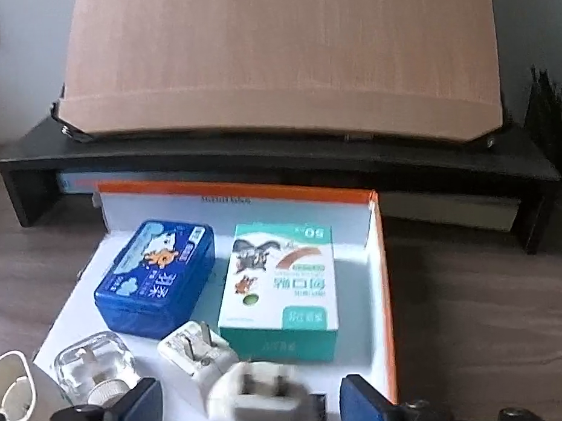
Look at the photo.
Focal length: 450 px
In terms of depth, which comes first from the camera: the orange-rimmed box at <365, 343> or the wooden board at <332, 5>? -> The orange-rimmed box.
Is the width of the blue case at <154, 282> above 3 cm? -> Yep.
